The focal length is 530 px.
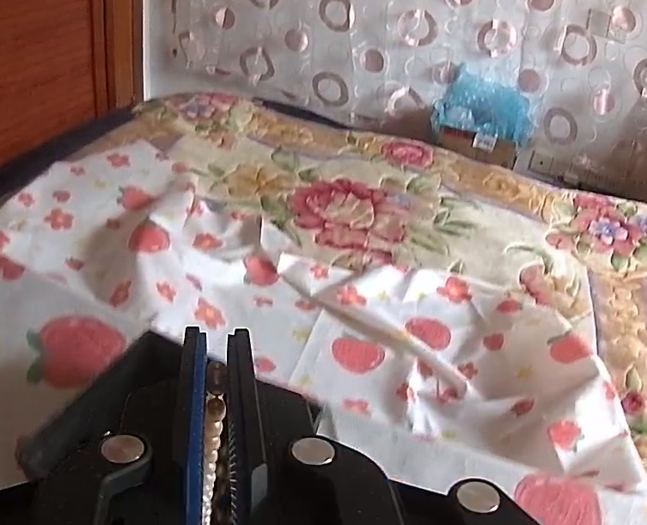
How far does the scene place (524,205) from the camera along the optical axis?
124.8 cm

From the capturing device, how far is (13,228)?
2.479 feet

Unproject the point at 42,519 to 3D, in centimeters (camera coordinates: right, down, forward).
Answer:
(-3.6, 3.7, 5.9)

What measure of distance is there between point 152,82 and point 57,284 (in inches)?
83.90

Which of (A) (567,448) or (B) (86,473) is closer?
(B) (86,473)

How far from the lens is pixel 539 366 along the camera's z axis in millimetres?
740

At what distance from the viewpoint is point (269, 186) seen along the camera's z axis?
1191 mm

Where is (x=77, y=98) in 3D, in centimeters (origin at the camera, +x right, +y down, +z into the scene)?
(-62.1, -42.0, 120.4)

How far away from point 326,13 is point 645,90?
4.267 ft

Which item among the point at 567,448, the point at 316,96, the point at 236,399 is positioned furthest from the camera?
the point at 316,96

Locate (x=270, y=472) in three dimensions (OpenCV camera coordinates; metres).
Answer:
(-0.008, 0.035, 0.083)

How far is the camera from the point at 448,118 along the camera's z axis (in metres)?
1.947

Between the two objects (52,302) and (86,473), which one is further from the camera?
(52,302)

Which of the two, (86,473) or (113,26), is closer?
(86,473)

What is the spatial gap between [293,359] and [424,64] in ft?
5.106

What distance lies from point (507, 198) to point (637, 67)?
98.4 cm

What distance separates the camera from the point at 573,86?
5.839ft

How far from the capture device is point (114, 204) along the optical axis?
3.132 feet

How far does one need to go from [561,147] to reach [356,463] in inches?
82.42

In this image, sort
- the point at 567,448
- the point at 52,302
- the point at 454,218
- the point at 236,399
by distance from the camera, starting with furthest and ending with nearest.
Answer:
the point at 454,218
the point at 567,448
the point at 52,302
the point at 236,399

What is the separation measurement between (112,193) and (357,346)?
565 millimetres

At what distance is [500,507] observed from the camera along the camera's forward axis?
0.238 ft

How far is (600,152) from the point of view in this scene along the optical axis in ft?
6.042
